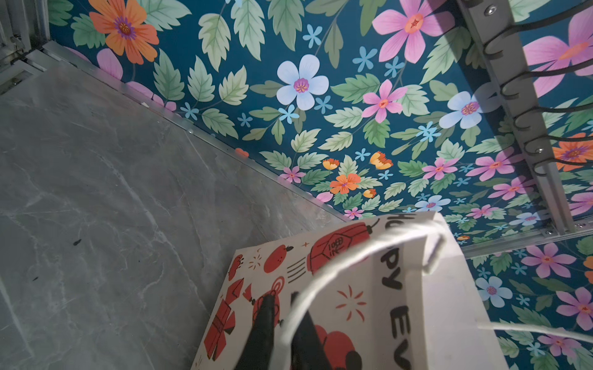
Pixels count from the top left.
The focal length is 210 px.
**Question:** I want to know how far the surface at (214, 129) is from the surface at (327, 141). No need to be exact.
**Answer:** 234 millimetres

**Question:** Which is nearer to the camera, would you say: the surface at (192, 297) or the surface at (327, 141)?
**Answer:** the surface at (192, 297)

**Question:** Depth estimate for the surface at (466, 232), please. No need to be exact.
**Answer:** 688 millimetres

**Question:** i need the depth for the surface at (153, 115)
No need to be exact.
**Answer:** 345 millimetres

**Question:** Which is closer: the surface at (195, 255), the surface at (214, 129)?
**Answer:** the surface at (195, 255)

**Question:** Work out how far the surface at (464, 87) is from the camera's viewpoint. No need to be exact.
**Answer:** 335 millimetres

